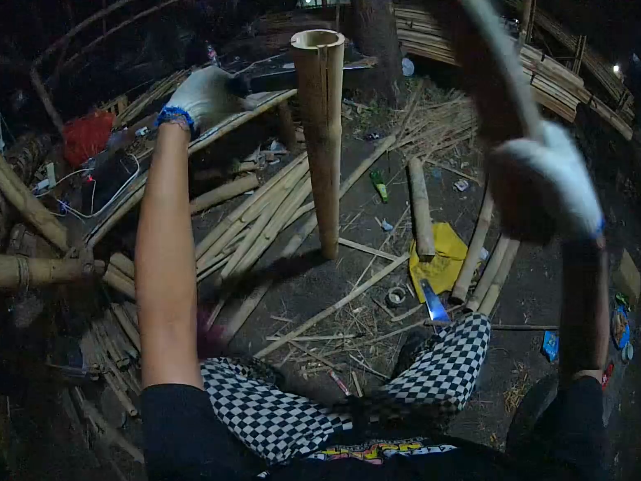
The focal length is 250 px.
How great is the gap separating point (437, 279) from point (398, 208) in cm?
42.5

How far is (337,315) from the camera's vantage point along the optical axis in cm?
105.6

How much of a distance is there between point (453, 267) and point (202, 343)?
4.109 feet

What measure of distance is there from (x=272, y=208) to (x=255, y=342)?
672 mm

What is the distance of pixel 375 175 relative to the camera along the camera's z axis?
1348 mm

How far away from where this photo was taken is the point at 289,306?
1073mm

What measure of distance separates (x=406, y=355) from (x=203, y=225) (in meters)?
1.231

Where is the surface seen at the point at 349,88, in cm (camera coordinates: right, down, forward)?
(21.4, -118.1, 170.0)

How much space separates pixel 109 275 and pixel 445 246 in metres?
1.616

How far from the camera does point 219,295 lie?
107.4cm

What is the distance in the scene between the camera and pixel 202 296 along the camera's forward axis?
1095 mm

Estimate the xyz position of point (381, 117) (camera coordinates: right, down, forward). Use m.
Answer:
(0.422, -0.862, 1.584)

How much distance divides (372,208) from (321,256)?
0.370 metres

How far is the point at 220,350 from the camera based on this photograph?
100.9cm

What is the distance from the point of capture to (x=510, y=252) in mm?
1046

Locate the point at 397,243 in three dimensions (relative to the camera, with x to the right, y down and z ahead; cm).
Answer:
(36.8, 1.5, 118.3)

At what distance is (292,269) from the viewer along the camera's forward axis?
1.131 meters

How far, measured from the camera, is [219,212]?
1.357 meters

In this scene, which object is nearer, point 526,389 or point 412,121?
point 526,389
